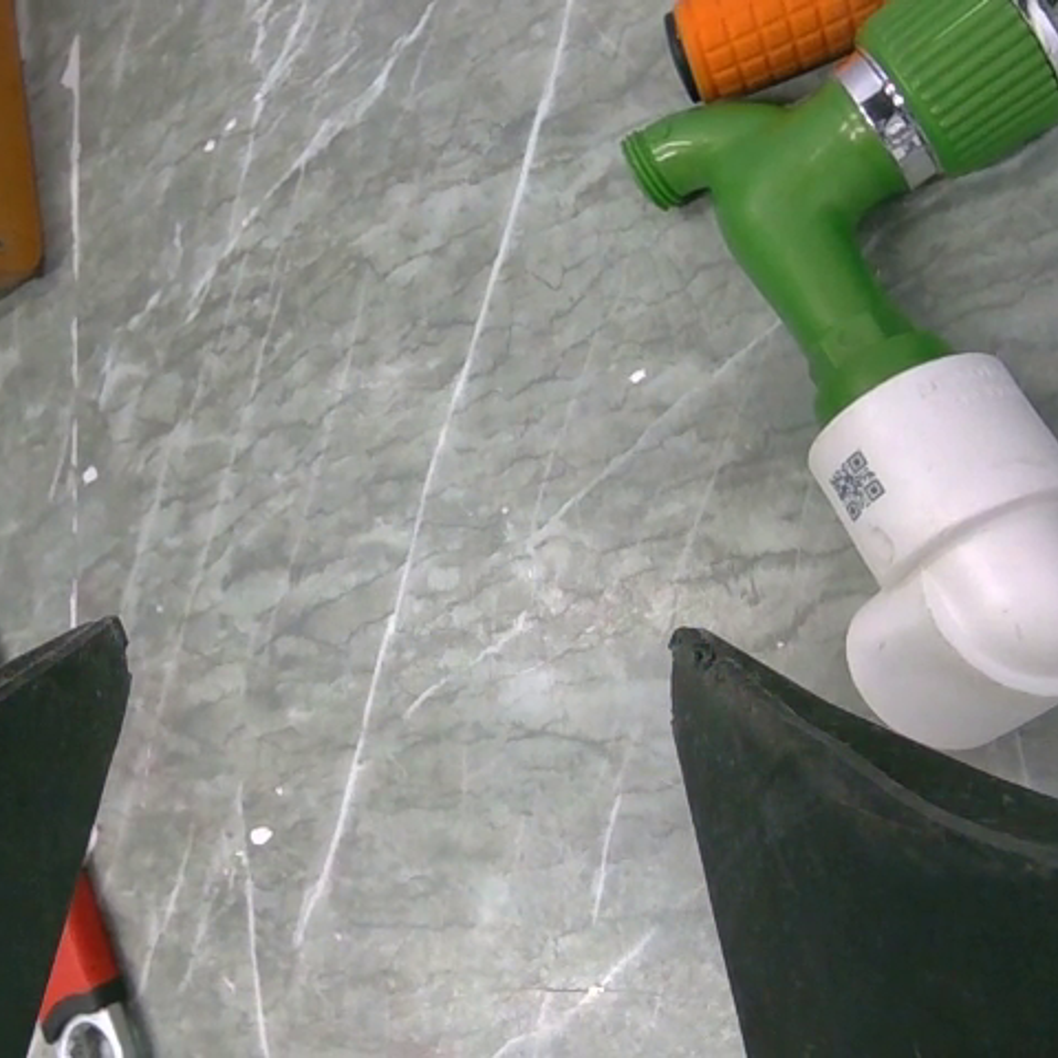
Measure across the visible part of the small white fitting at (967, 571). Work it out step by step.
Physical span: about 6.6 cm
Edge pixels: (917, 369), (1007, 733)
Apparent span = sqrt((1007 - 917)^2 + (733 - 369)^2) = 375 px
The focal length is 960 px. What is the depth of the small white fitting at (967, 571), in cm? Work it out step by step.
Depth = focal length * physical span / apparent span = 960 * 6.6 / 375 = 16.9 cm
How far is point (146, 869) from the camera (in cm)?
31.1
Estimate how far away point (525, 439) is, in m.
0.253
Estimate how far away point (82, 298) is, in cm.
35.4
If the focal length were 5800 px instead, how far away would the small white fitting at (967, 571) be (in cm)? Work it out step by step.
Depth = focal length * physical span / apparent span = 5800 * 6.6 / 375 = 102.1 cm
